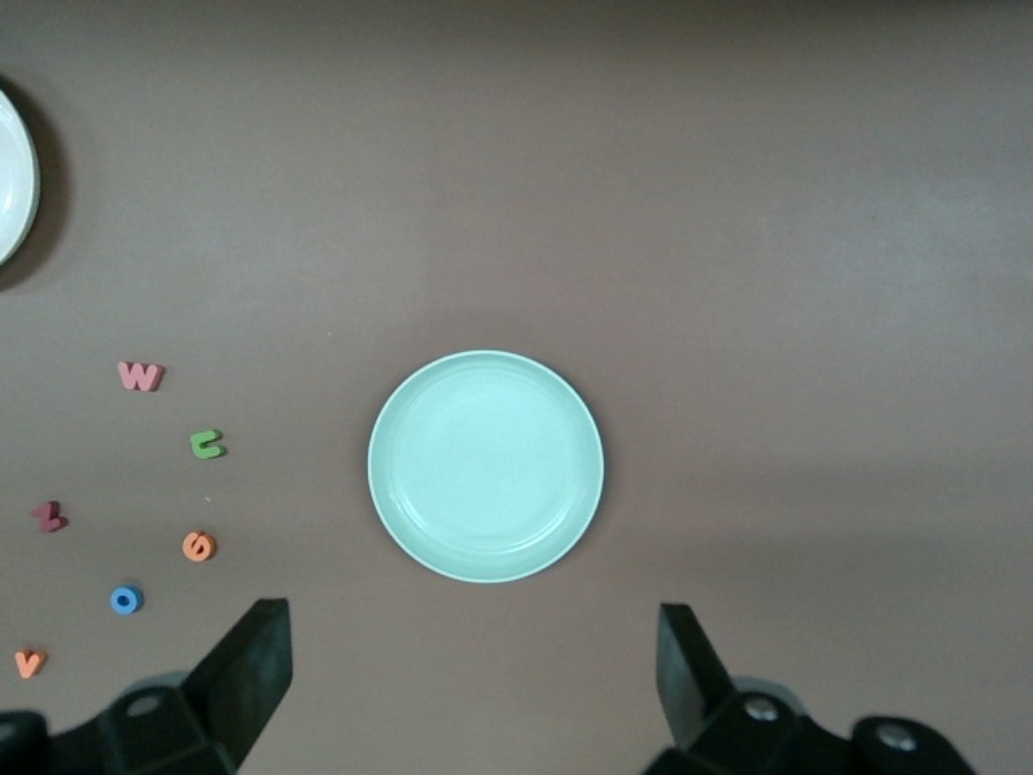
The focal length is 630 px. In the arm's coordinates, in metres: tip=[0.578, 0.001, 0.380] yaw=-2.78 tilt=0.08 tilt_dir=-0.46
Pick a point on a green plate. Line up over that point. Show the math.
Green plate: at (486, 465)
Going straight down, the gripper lands at: (526, 433)
Gap right in the picture ≈ -0.035 m
Gap up in the picture ≈ -0.028 m
Picture right, in the arm's axes = (cos(yaw), sin(yaw)) = (cos(-2.78), sin(-2.78)) = (-0.935, -0.354)
Picture up, in the arm's axes = (-sin(yaw), cos(yaw)) = (0.354, -0.935)
Move = gap right · picture right + gap up · picture up = -0.035 · (-0.935, -0.354) + (-0.028) · (0.354, -0.935) = (0.023, 0.039) m
New position = tip + move = (0.578, 0.001) + (0.023, 0.039) = (0.601, 0.040) m
Distance to move = √(0.023² + 0.039²) = 0.045 m
Lined up to begin with (within 0.02 m)? 0.045 ≥ 0.02, so no
